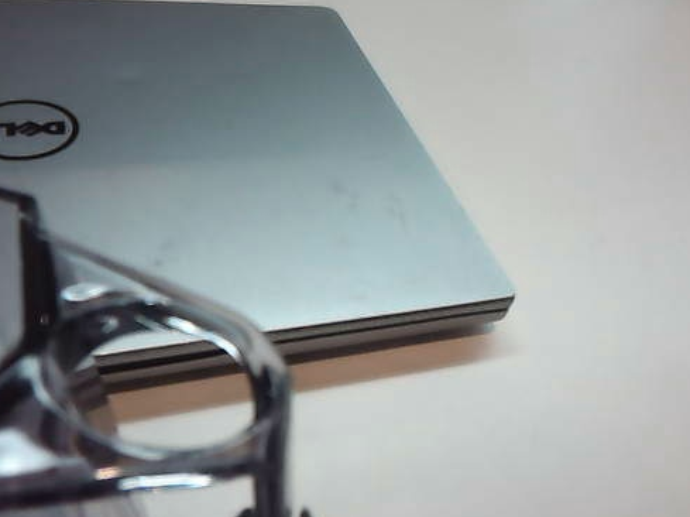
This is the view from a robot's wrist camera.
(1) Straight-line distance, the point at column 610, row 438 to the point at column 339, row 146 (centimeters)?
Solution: 15
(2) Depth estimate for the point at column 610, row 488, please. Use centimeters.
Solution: 20
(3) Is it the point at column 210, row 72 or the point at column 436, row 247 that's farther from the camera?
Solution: point at column 210, row 72
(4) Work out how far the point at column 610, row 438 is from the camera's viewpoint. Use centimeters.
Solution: 21
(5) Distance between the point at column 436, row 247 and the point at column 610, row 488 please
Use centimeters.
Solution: 10
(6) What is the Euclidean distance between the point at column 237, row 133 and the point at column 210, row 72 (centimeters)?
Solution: 5
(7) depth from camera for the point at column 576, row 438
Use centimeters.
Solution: 21
